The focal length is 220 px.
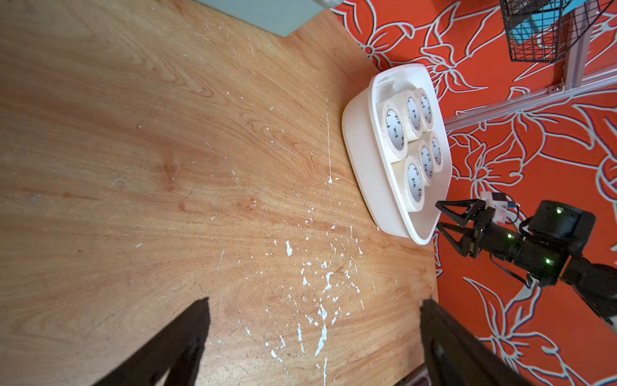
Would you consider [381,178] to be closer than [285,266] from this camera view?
No

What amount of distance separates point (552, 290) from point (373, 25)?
79.3 cm

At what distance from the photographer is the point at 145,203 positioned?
192 mm

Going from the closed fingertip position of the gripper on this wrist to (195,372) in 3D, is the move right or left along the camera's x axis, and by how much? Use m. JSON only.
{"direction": "left", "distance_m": 0.047}

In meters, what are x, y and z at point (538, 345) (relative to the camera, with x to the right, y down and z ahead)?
(0.598, 0.390, 0.566)

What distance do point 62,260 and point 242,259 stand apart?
140 mm

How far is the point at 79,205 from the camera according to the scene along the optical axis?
16.4 centimetres

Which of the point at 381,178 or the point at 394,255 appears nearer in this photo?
the point at 381,178

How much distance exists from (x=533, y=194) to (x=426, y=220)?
0.441 meters

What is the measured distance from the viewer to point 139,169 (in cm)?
19.3

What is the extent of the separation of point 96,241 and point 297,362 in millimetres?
257

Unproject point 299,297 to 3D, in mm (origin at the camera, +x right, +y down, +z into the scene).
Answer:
(-17, 142, 299)

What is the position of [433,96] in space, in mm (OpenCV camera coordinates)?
(311, -215, 545)

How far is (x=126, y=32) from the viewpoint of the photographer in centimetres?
20.0

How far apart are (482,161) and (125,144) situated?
942mm

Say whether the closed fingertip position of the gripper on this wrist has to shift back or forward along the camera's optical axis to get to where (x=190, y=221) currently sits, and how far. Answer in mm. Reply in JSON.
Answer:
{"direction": "forward", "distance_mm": 121}

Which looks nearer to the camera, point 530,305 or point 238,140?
point 238,140

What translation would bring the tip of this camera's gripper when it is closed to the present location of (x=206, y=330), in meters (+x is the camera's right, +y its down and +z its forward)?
(-0.047, 0.009, 0.000)

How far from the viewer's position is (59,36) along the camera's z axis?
0.169 meters

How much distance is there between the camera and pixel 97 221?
0.555 feet

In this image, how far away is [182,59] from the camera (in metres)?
0.233

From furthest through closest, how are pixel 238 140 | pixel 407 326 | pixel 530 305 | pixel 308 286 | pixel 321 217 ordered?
pixel 530 305, pixel 407 326, pixel 321 217, pixel 308 286, pixel 238 140

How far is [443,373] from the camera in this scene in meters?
0.075

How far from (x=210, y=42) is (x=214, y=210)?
0.616 feet

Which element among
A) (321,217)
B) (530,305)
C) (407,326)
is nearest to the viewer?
(321,217)

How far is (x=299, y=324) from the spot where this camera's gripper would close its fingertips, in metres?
0.233

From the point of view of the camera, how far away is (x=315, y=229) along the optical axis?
339mm
